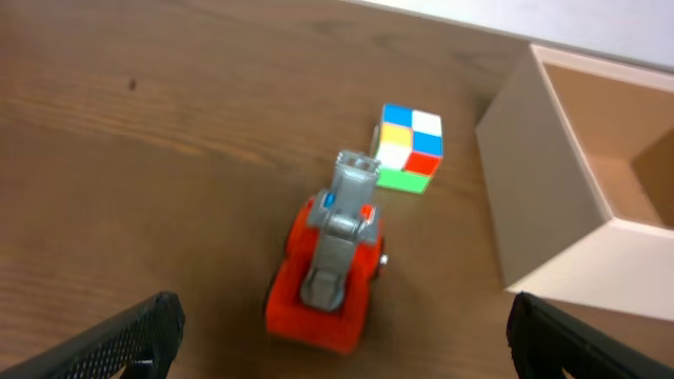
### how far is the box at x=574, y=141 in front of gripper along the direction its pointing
0.136 metres

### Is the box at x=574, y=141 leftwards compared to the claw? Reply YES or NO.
NO

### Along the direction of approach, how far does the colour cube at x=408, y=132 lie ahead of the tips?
0.193 metres

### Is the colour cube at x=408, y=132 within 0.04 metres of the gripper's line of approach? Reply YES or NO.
NO

